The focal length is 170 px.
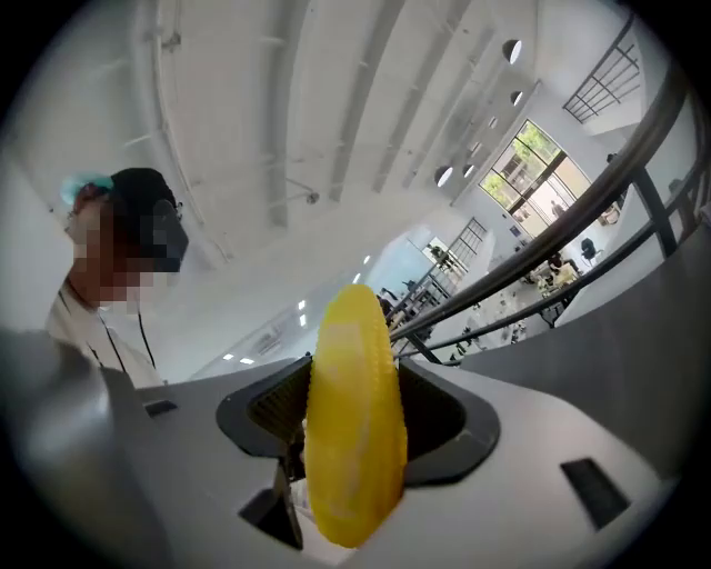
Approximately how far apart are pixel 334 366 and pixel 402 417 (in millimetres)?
45

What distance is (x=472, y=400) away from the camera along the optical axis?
0.147ft

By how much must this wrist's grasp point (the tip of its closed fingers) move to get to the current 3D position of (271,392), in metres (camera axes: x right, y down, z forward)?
(-0.027, -0.009, -0.050)

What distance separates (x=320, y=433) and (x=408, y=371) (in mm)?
53

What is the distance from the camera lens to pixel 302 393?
0.08 metres

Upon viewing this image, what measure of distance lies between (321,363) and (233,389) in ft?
0.15

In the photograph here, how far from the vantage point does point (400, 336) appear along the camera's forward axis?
1084 mm

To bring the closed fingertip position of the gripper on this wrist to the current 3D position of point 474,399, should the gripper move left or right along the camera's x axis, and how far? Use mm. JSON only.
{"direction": "right", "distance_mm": 49}

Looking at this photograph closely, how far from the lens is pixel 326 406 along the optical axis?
0.07 meters

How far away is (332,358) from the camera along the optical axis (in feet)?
0.27

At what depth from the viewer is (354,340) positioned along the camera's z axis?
0.09m

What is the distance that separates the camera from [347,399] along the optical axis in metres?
0.07

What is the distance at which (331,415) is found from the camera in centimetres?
6.6

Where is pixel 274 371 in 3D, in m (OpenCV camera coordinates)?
(-0.038, 0.041, 0.068)

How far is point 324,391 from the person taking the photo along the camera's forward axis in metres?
0.07

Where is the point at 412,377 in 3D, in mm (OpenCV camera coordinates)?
(26, 45, 71)

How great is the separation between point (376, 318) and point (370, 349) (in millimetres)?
20

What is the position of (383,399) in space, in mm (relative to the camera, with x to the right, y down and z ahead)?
(12, 54, 67)

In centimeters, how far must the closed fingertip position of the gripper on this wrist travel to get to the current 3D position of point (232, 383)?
7.0

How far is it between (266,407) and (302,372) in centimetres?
2.8
